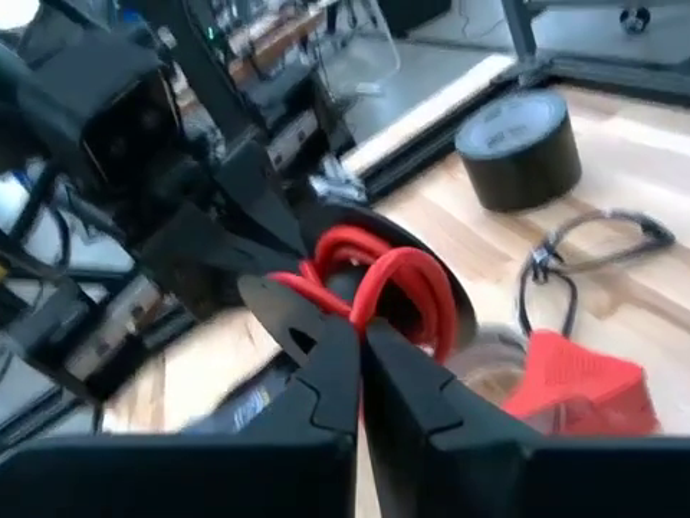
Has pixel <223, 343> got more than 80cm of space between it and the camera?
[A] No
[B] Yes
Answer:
A
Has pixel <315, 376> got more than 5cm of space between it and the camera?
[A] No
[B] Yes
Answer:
B
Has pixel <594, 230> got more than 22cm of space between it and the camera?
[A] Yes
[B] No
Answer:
A
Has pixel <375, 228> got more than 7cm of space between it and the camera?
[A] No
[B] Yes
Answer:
B
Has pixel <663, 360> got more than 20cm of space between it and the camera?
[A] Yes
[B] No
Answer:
A
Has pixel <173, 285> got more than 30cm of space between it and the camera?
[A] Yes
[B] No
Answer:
B
